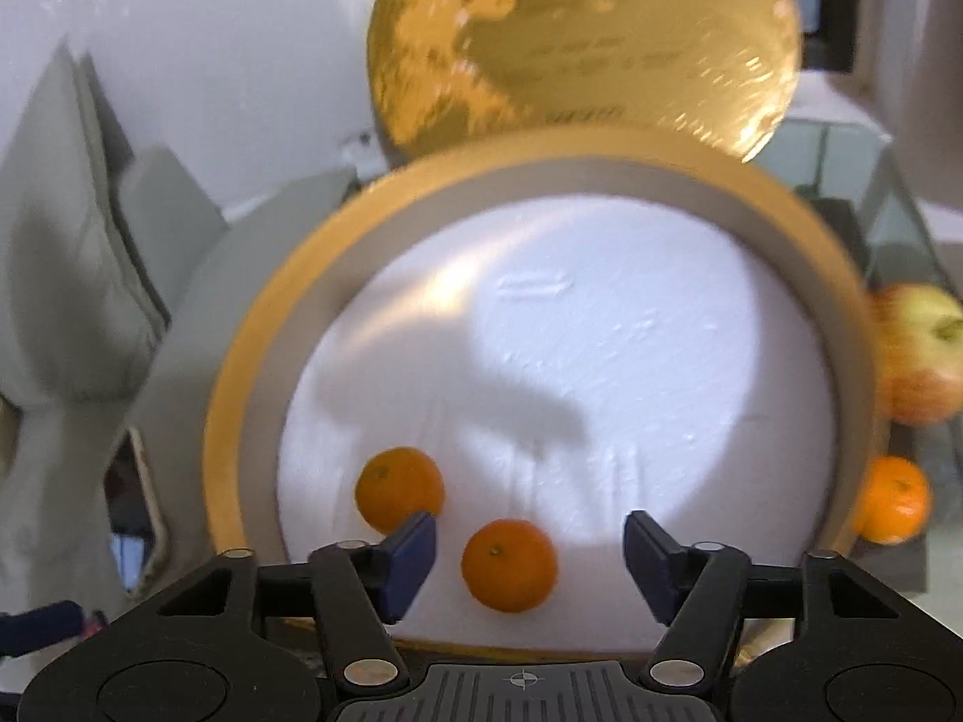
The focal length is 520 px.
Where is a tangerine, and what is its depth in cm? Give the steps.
Location: (508, 563)
Edge pixels: (461, 565), (556, 565)
Apparent span = 556 - 461 = 95 px
Physical span ≈ 4.4 cm
Distance = focal length · physical span / apparent span = 520 · 4.4 / 95 = 24.1 cm
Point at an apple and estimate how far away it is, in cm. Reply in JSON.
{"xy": [929, 341], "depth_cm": 20.0}
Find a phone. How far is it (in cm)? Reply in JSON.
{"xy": [137, 526], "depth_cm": 34.2}
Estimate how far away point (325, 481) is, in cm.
30.4
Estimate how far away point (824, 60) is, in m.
0.407
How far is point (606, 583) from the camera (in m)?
0.236
